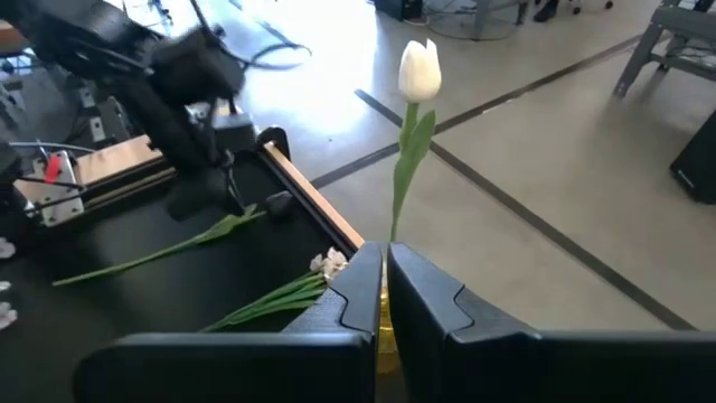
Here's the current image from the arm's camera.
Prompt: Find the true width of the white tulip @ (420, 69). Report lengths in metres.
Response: 0.032

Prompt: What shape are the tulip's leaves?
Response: Long and narrow, with pointed tips.

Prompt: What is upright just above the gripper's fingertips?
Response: It is a white tulip with a green stem and leaf.

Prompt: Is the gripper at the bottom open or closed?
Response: Closed, or very nearly so.

